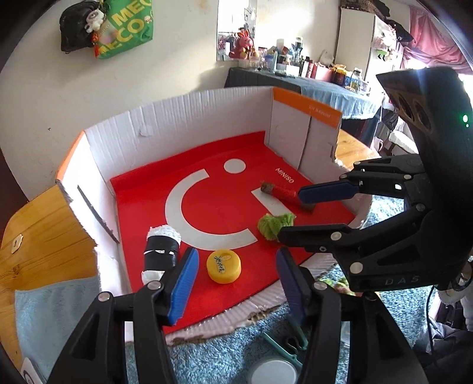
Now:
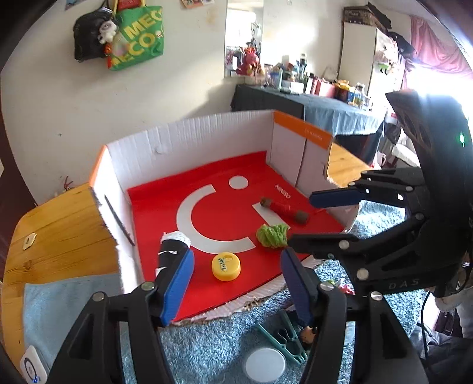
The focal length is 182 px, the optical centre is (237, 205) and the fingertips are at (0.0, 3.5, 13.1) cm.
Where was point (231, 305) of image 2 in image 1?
[232, 315]
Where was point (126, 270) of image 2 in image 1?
[107, 275]
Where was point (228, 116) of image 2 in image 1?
[222, 92]
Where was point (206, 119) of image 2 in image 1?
[197, 95]
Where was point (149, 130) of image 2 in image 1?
[132, 110]
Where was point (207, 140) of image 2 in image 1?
[199, 119]
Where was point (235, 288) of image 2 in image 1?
[235, 292]
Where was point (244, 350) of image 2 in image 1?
[248, 363]
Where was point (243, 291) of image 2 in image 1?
[245, 295]
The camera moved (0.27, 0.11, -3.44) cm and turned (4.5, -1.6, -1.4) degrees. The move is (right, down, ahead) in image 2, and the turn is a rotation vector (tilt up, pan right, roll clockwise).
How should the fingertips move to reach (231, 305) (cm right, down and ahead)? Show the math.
Match in image 1: (232, 315)
Lens distortion: too large to triangulate
Depth by eye ≈ 14.4 cm
Right of the camera ≈ -0.5 cm
Down from the camera ≈ 9.0 cm
Offset = (right, down, depth) - fingertips = (-0.5, 9.0, 14.4) - (0.0, 3.5, 13.1) = (-0.5, 5.5, 1.3) cm
Would closing now pinch that exact spot? no
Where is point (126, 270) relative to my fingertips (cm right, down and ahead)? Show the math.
Match in image 1: (107, 275)
Lens distortion: too large to triangulate
Depth by eye ≈ 14.8 cm
Right of the camera ≈ -11.0 cm
Down from the camera ≈ 6.5 cm
Offset = (right, down, depth) - fingertips = (-11.0, 6.5, 14.8) - (0.0, 3.5, 13.1) = (-11.0, 3.0, 1.7) cm
Would closing now pinch that exact spot? no
